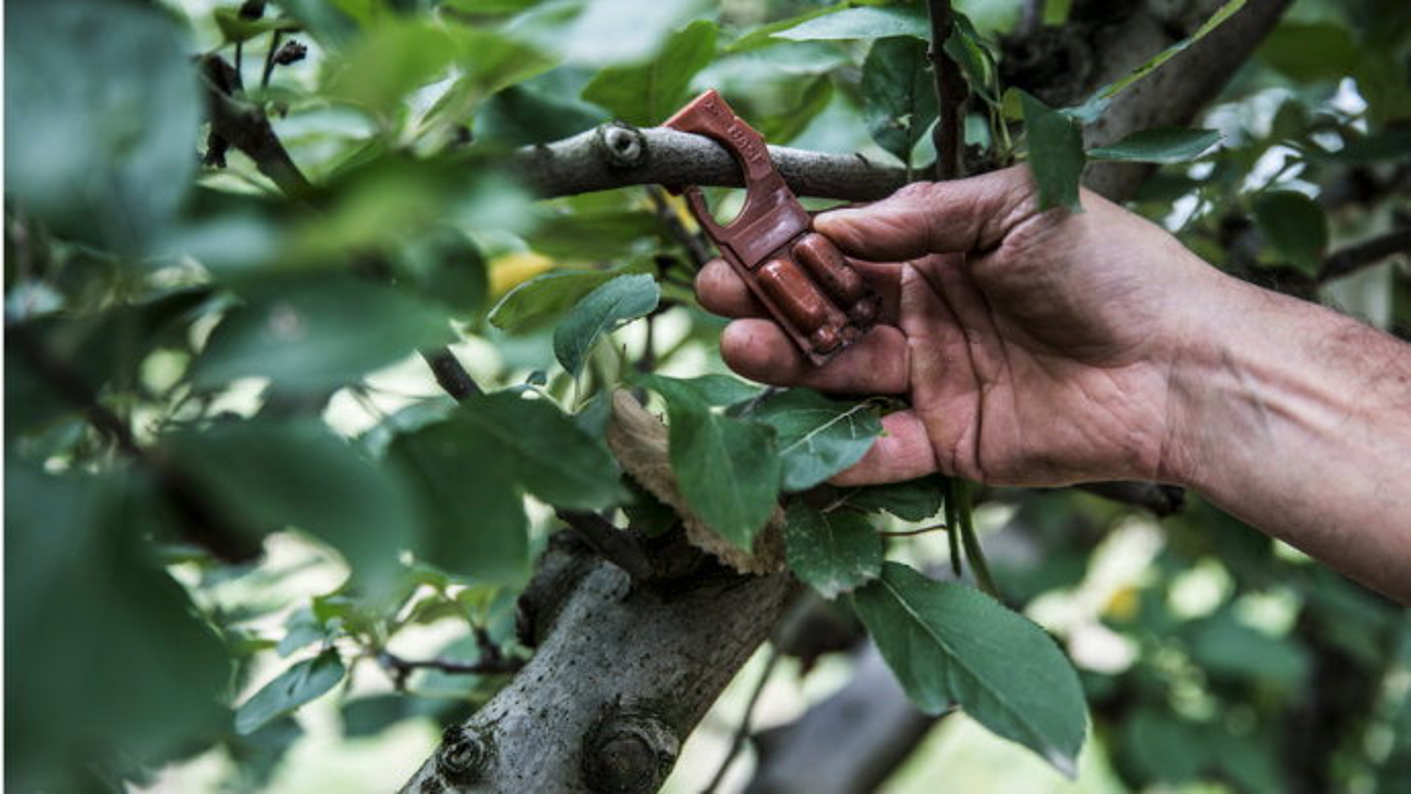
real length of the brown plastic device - 84 millimetres
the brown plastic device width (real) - 26 millimetres
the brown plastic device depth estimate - 308 millimetres
